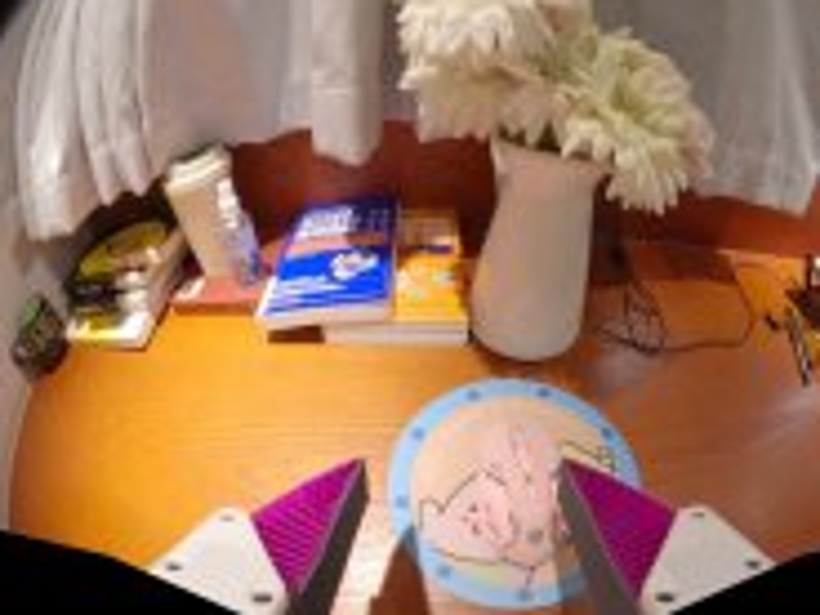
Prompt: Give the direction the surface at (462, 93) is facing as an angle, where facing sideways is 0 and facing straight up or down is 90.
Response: 16°

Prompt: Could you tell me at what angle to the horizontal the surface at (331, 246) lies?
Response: 5°

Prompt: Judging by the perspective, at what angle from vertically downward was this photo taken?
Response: 46°

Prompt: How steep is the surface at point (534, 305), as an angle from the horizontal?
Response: 76°

